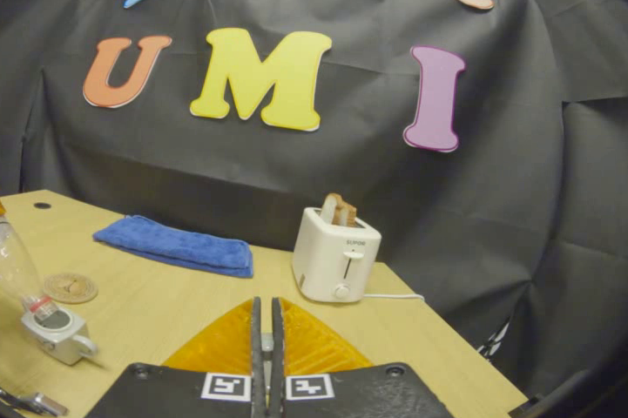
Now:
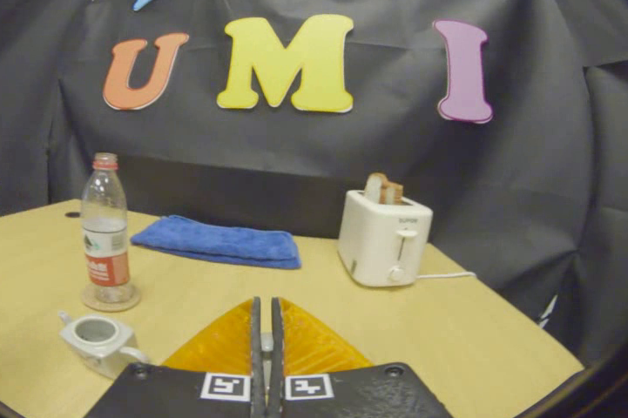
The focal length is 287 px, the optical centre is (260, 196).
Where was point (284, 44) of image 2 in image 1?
[261, 58]
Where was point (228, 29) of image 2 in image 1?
[210, 37]
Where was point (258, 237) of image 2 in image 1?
[215, 244]
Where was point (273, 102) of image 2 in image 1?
[243, 114]
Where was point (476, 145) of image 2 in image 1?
[439, 172]
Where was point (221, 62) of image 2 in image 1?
[199, 69]
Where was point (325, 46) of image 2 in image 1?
[300, 64]
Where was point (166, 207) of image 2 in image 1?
[130, 207]
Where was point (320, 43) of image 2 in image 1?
[296, 60]
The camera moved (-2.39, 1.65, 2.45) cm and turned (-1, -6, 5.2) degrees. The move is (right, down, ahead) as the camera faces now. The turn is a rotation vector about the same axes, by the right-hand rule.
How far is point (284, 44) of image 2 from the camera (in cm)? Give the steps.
Match in image 1: (261, 58)
Lens distortion: too large to triangulate
Estimated depth ~ 63.4 cm
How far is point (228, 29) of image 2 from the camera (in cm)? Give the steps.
Match in image 1: (210, 37)
Lens distortion: too large to triangulate
Estimated depth ~ 67.2 cm
